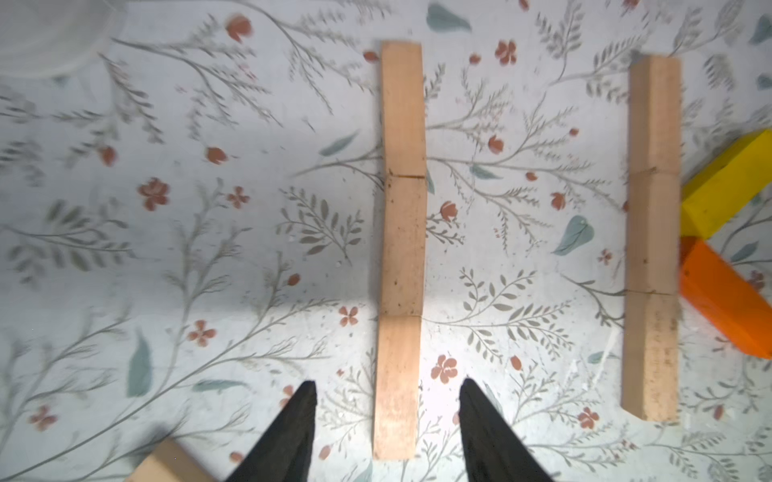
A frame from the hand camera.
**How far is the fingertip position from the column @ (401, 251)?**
It measures 7.4 cm.

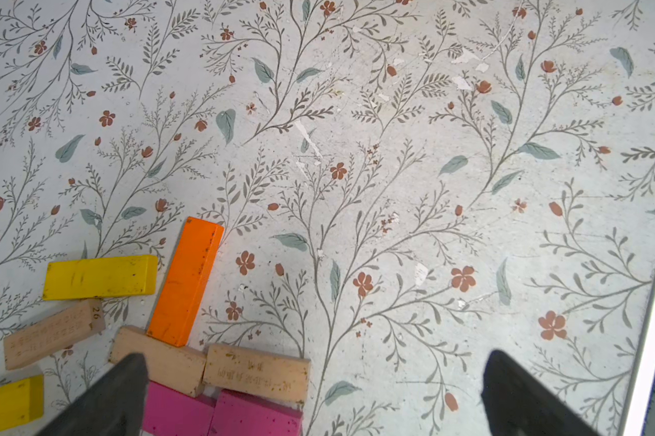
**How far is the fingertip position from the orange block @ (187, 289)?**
It measures 19.7 cm.

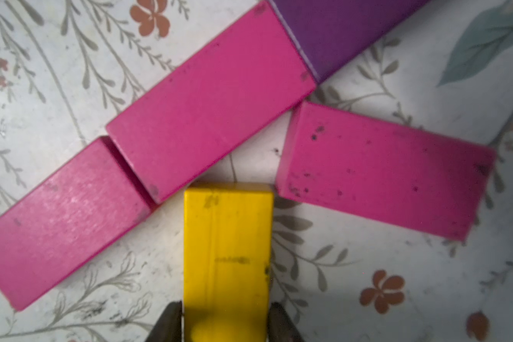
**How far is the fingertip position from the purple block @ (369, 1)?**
It measures 10.6 cm.

